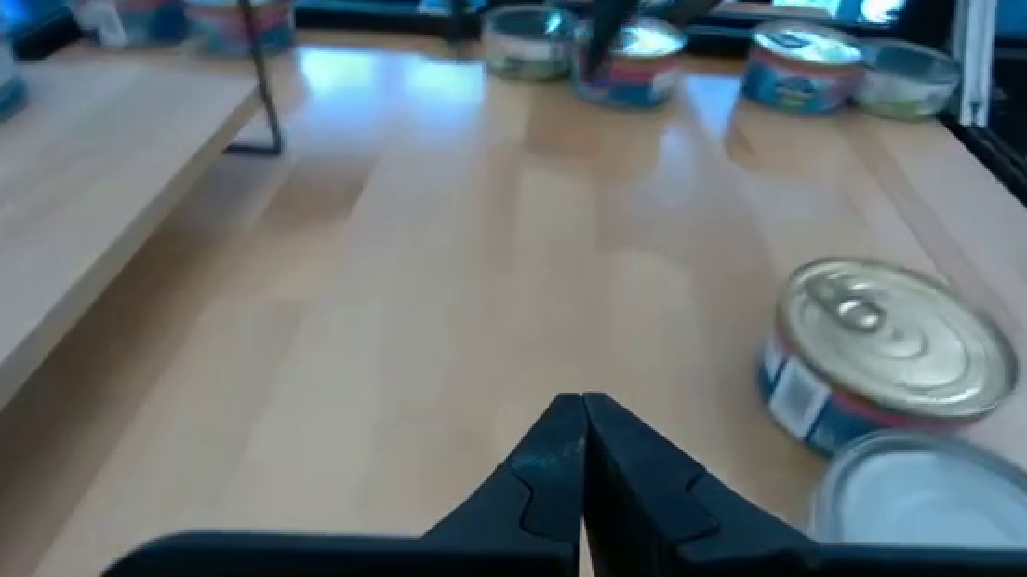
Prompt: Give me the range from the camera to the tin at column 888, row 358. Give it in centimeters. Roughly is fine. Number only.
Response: 22

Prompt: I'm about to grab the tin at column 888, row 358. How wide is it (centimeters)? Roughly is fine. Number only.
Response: 9

